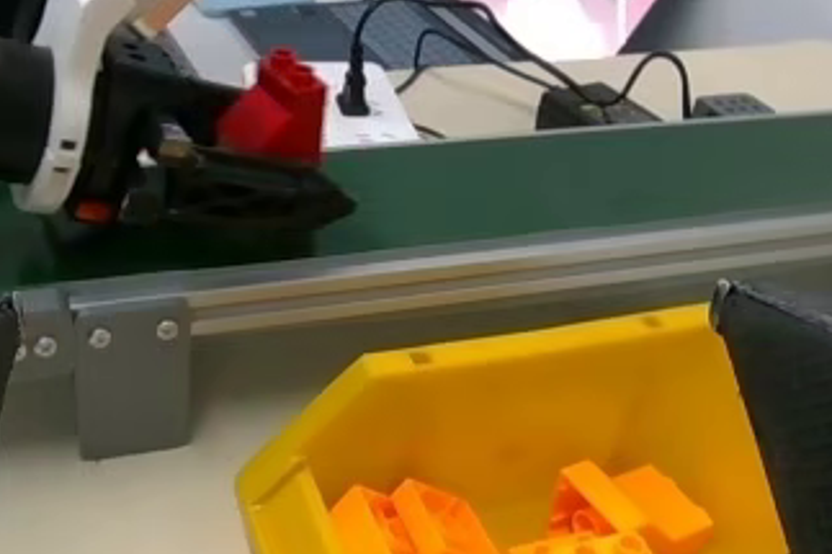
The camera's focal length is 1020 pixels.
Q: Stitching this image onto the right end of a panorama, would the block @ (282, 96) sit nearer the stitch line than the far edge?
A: yes
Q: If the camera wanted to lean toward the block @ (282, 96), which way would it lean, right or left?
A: left
